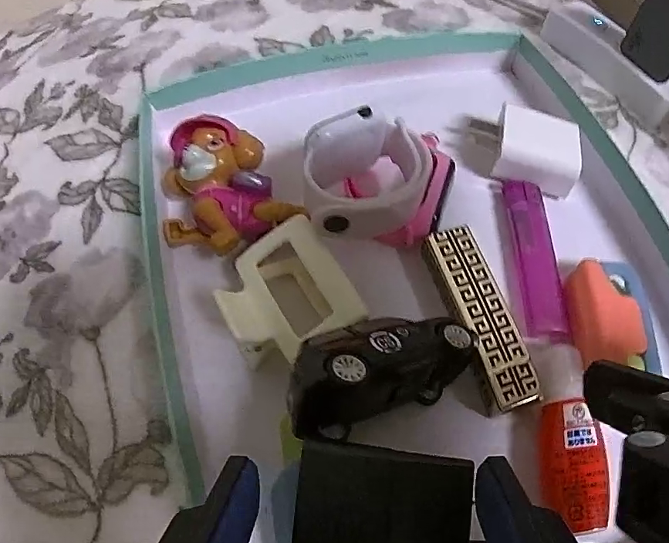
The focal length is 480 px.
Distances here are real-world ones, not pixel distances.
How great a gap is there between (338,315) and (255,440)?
0.059 metres

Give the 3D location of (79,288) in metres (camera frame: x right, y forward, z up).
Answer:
(-0.126, 0.211, -0.004)

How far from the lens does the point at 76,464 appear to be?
0.170m

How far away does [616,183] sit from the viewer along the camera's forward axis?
8.55 inches

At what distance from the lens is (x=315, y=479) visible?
11.7 cm

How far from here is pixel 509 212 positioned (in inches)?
8.48

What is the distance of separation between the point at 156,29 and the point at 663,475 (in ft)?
1.289

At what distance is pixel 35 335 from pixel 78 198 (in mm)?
82

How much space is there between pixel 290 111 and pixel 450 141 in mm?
90

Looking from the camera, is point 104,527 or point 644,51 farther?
point 644,51

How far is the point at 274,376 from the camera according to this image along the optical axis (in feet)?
0.606

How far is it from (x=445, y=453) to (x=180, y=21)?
34.9cm

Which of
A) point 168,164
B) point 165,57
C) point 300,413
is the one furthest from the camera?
point 165,57

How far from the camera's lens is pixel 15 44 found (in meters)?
0.341

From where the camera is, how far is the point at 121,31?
323mm

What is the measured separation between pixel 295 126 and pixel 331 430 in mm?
169

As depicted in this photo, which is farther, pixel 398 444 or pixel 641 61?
pixel 641 61

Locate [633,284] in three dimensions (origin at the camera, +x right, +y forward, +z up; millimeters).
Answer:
(133, 182, -1)

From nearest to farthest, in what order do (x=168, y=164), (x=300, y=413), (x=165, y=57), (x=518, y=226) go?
(x=300, y=413) → (x=518, y=226) → (x=168, y=164) → (x=165, y=57)

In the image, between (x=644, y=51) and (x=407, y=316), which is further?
(x=644, y=51)

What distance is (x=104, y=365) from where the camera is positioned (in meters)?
0.191

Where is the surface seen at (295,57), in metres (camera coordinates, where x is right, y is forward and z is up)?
(-0.022, 0.245, 0.120)

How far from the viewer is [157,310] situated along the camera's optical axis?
172 millimetres
